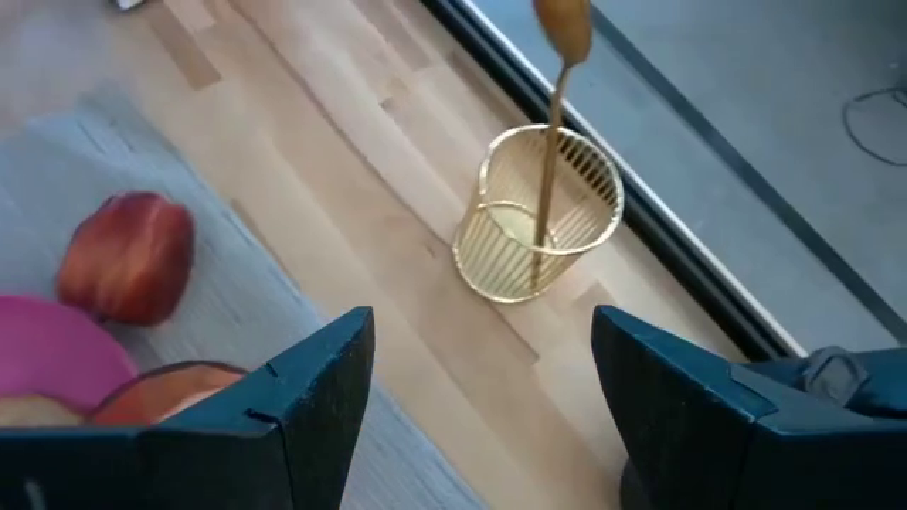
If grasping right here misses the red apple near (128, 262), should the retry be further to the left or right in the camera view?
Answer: left
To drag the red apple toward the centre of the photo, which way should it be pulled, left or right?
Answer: right
